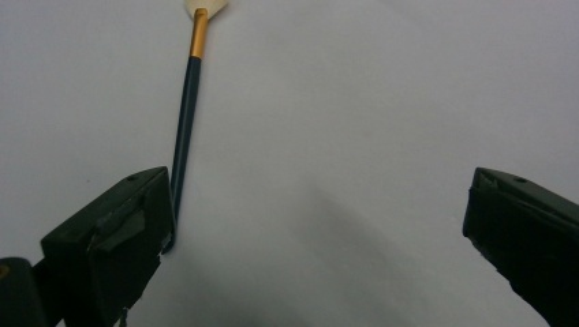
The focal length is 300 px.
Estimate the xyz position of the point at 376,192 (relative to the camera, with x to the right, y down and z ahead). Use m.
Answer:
(0.046, 0.016, 0.155)

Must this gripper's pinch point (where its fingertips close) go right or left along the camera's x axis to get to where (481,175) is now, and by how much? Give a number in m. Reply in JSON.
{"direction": "right", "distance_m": 0.044}

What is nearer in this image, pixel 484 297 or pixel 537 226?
pixel 537 226

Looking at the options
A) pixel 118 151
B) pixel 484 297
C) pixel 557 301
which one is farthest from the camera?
pixel 118 151

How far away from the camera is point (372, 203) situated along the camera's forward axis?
6.05 inches

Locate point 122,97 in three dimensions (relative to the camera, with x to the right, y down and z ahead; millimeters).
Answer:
(-96, -38, 171)

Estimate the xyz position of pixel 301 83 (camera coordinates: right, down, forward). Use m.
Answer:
(0.007, -0.046, 0.173)

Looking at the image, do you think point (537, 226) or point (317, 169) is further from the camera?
point (317, 169)

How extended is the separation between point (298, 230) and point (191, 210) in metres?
0.06

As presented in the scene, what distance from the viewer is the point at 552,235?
6.3cm

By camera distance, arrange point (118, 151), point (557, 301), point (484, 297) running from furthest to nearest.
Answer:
point (118, 151) > point (484, 297) > point (557, 301)

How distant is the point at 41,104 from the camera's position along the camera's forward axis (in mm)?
170

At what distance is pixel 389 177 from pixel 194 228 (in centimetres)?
10.5

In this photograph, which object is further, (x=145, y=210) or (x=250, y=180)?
(x=250, y=180)

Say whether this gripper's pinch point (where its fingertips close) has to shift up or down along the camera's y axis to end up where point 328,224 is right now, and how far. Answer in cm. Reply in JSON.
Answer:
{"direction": "down", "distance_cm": 2.4}

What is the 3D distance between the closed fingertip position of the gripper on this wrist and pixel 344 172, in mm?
51

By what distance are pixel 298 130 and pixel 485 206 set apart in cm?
10.3

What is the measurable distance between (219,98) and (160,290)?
0.344 feet

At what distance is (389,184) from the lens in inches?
6.16

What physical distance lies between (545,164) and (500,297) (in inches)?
3.01

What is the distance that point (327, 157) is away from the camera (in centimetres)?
16.1

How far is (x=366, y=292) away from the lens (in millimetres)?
142

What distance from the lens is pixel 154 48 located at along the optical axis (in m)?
0.18

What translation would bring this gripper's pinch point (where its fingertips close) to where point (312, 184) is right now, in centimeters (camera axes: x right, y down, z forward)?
(0.3, 0.5, 4.4)

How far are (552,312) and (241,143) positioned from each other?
0.14 meters

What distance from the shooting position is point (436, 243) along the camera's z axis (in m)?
0.15

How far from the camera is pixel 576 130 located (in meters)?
0.17
